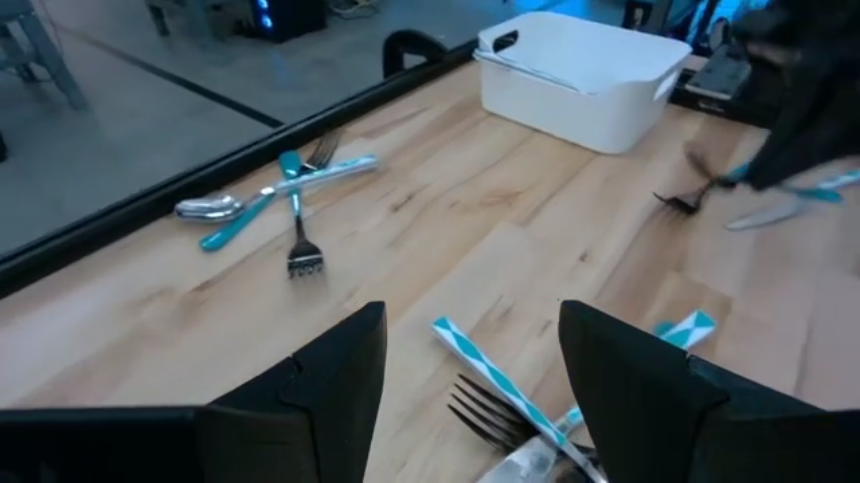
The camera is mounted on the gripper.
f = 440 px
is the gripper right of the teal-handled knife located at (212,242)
Yep.
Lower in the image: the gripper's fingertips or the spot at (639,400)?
The spot at (639,400).
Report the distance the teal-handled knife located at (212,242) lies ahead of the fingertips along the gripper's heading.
8.9 in.
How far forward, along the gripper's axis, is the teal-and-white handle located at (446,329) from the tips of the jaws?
5.5 in.
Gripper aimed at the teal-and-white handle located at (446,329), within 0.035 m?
Nope.
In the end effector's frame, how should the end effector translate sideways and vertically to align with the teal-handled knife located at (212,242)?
Left by 7.3 in / down by 2.3 in.
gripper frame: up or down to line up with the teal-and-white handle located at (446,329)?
Down.
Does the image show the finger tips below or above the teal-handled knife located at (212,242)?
Below.
